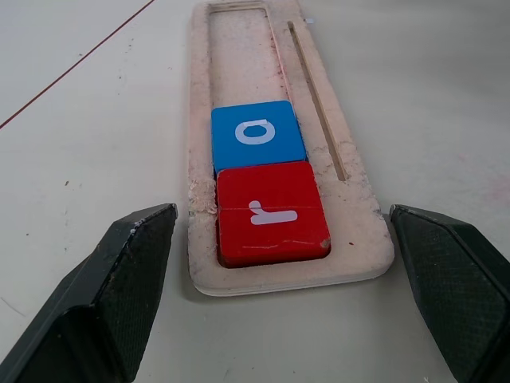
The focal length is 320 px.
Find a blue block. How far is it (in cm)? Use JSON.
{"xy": [253, 135], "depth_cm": 10.9}
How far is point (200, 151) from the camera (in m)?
0.110
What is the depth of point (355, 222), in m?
0.092
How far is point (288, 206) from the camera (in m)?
0.092
